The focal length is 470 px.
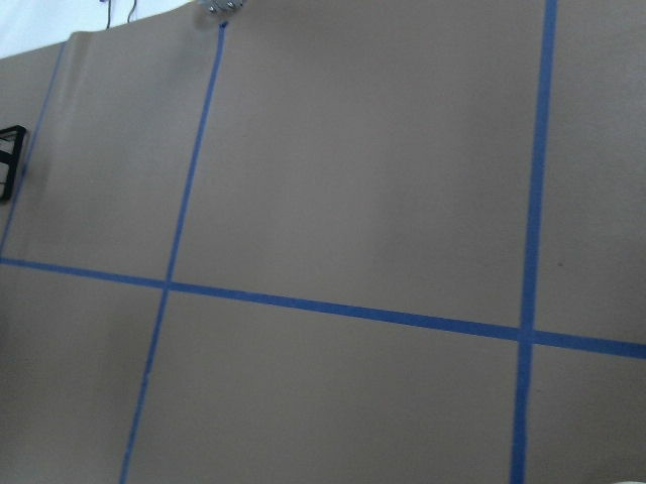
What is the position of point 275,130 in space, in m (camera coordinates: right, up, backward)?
(-0.052, 0.118, -0.501)

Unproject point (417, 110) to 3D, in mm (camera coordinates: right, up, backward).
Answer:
(88, 121, -433)

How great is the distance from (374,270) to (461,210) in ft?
0.297

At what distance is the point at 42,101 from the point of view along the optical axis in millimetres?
717

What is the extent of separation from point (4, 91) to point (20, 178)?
200 millimetres

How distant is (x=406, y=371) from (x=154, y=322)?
282mm

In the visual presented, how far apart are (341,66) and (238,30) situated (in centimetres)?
16.3

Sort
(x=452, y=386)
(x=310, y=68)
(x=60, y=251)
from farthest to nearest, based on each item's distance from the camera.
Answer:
(x=60, y=251) → (x=310, y=68) → (x=452, y=386)

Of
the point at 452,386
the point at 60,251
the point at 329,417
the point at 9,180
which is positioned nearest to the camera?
the point at 452,386

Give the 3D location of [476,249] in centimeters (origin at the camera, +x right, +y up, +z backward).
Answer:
(12.5, -0.8, -38.0)

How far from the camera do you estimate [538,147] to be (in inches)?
14.89

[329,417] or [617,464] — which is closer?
[617,464]

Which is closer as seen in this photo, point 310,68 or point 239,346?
point 239,346

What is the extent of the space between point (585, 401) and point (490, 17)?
1.094 feet

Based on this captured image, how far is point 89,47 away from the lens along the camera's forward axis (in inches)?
27.46

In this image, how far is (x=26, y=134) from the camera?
2.339ft

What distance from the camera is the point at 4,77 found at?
787 millimetres

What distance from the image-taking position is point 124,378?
50.7cm

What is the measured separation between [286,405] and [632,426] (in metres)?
0.265

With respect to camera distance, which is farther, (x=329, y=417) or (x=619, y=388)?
(x=329, y=417)

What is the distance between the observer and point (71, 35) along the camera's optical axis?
71.9 cm

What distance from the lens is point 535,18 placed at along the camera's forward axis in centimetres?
40.6

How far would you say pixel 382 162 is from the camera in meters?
0.436
